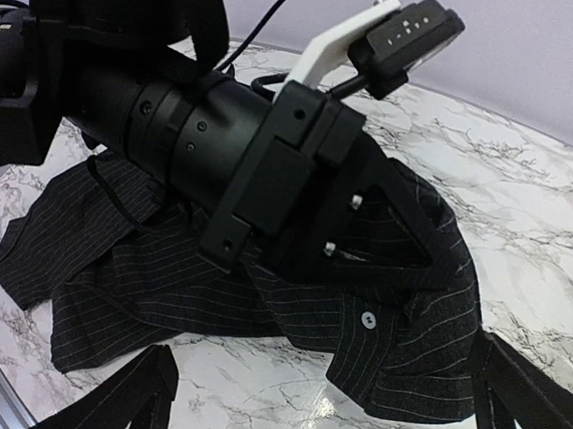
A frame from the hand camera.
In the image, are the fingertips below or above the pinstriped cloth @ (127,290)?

below

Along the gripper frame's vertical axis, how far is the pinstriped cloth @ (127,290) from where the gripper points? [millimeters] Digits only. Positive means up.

-149

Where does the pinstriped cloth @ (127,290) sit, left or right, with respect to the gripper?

left

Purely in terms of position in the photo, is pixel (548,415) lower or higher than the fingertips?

lower

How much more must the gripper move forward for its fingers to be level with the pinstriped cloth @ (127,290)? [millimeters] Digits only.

186

